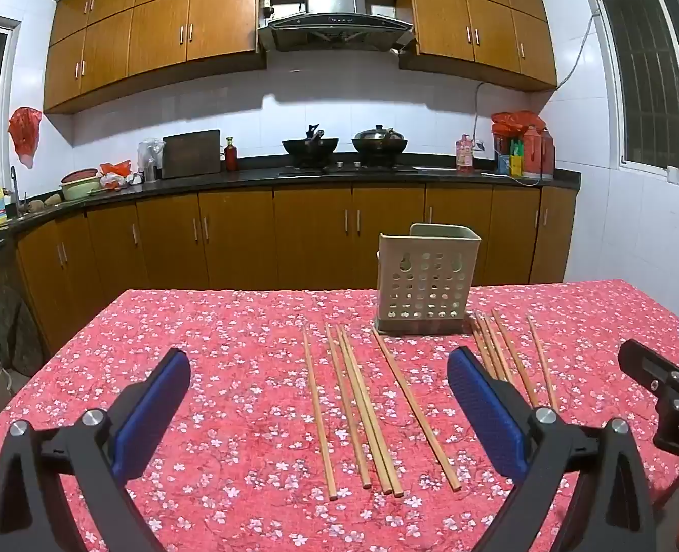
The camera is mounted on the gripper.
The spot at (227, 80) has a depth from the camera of 1.62 metres.
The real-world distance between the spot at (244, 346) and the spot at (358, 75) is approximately 1.91 metres.
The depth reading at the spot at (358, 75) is 1.70 metres.
